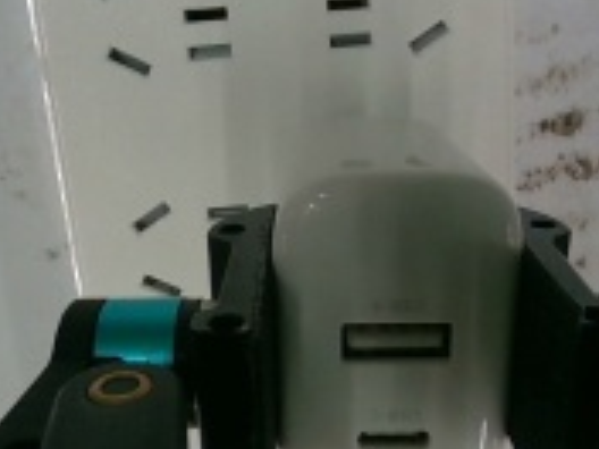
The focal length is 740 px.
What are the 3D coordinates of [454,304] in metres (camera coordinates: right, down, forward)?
(0.020, 0.010, 0.095)

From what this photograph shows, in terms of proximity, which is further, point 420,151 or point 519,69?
point 519,69

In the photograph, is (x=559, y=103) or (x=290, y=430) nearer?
(x=290, y=430)

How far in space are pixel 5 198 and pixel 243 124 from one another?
2.47 inches

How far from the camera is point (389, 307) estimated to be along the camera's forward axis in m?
0.095

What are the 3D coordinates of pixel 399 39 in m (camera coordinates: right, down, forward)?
(0.018, -0.034, 0.137)

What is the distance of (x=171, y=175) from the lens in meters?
0.140

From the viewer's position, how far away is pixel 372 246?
94 mm

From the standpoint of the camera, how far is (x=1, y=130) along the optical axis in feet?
0.531

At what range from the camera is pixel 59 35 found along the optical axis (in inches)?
5.22

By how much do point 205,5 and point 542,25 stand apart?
78mm

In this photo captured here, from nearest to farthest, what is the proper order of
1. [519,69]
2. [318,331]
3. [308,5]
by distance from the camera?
1. [318,331]
2. [308,5]
3. [519,69]

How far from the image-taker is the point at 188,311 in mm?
94

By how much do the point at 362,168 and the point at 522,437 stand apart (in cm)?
4.2

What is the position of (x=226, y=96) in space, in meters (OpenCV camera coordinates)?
(-0.013, -0.023, 0.137)

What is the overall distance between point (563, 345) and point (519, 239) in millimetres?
17

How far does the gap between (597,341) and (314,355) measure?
0.116 ft

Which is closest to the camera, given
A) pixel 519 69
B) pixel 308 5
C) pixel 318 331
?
pixel 318 331

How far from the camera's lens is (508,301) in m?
0.097

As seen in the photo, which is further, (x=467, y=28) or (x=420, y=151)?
(x=467, y=28)

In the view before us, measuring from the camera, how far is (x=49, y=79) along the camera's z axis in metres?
0.135

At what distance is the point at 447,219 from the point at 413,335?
0.016m

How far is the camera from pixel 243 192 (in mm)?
141
